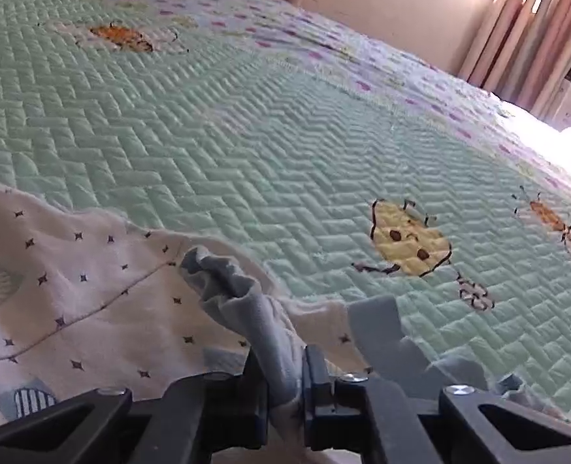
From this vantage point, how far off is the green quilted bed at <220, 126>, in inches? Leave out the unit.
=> 16
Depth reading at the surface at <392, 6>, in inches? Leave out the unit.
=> 81
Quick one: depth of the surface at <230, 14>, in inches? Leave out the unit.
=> 35
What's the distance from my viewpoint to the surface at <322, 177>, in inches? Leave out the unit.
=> 15
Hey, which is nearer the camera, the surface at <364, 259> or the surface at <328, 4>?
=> surface at <364, 259>
